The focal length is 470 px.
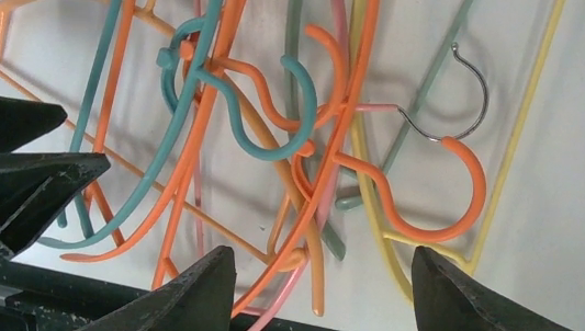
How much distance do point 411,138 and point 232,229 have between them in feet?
0.50

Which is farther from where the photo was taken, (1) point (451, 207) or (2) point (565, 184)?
(1) point (451, 207)

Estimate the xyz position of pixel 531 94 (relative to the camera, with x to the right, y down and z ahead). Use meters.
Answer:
(0.135, -0.040, 0.260)

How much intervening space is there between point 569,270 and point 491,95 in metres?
0.11

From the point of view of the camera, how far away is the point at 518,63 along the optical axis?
0.26 metres

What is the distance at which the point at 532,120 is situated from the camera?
0.26m

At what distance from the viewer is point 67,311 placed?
45.3cm

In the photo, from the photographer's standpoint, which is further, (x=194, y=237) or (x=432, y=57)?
(x=194, y=237)

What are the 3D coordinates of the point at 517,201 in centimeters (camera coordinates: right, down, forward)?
(13.4, 2.1, 27.2)

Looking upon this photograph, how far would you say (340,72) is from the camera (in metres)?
0.28

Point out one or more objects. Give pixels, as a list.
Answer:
- hangers (299, 134)

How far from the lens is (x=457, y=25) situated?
0.900 ft

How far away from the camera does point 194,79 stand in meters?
0.29

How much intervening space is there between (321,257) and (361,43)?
0.440 ft

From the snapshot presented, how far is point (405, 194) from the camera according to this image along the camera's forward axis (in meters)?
0.30

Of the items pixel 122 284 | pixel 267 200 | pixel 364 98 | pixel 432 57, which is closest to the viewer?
pixel 432 57

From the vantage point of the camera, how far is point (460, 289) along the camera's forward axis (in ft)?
0.33

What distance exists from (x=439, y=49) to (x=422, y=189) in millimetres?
86
